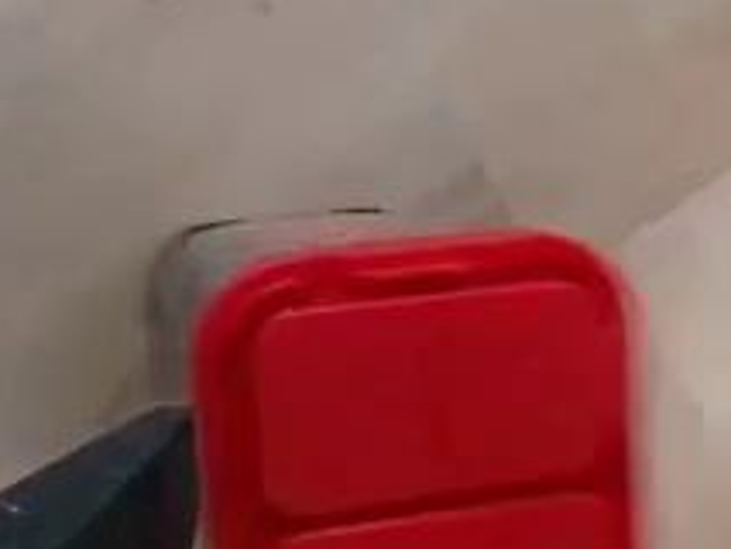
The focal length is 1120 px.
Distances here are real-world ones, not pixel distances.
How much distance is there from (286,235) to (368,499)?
85mm

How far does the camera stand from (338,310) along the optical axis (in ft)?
0.359

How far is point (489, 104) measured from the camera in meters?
0.197

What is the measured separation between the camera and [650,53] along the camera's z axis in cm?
20.3

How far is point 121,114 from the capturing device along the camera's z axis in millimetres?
182

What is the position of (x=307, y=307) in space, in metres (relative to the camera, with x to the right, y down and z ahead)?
(-0.006, 0.003, 0.109)

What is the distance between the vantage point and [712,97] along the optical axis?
207 mm

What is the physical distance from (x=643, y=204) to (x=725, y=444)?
0.165ft

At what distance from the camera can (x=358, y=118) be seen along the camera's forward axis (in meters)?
0.191

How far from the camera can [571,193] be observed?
202 millimetres

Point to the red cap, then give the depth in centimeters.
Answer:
[430, 526], 11.3 centimeters

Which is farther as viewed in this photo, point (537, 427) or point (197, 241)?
point (197, 241)

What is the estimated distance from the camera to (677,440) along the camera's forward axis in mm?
212

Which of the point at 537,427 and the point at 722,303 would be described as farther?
the point at 722,303

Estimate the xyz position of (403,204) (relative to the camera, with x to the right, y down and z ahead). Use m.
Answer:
(0.007, -0.012, 0.195)

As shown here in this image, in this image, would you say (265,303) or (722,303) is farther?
(722,303)

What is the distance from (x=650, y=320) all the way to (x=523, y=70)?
0.173 ft

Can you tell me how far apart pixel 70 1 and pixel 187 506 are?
0.104m
